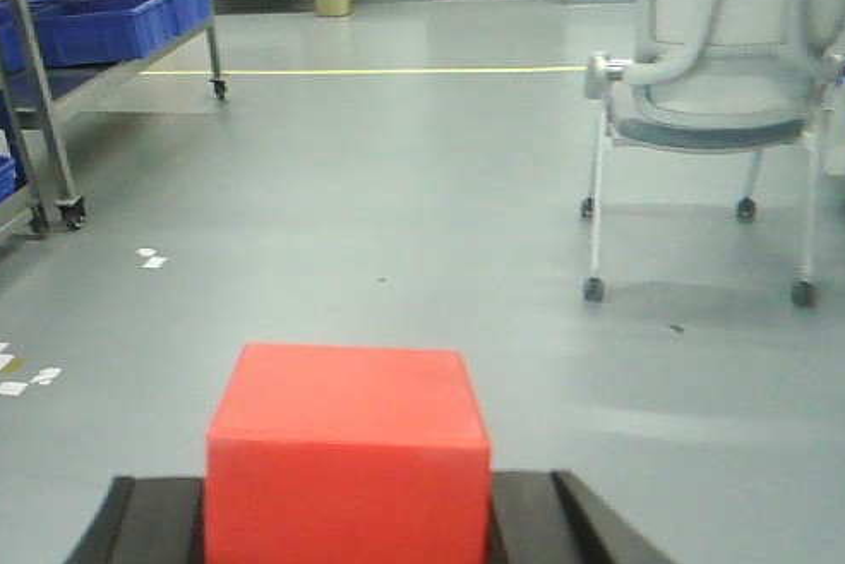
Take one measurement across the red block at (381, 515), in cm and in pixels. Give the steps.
Actual size ~ 3.3 cm
Edges: (204, 507), (485, 520)
Size in pixels = sqrt((485 - 204)**2 + (520 - 507)**2) = 281 px
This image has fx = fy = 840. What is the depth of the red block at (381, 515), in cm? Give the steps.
Depth = focal length * actual size / size in pixels = 840 * 3.3 / 281 = 9.9 cm
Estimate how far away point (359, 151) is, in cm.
307.6
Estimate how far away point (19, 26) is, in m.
2.373
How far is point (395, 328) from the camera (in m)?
2.015
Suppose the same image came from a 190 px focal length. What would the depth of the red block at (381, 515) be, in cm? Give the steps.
Depth = focal length * actual size / size in pixels = 190 * 3.3 / 281 = 2.2 cm
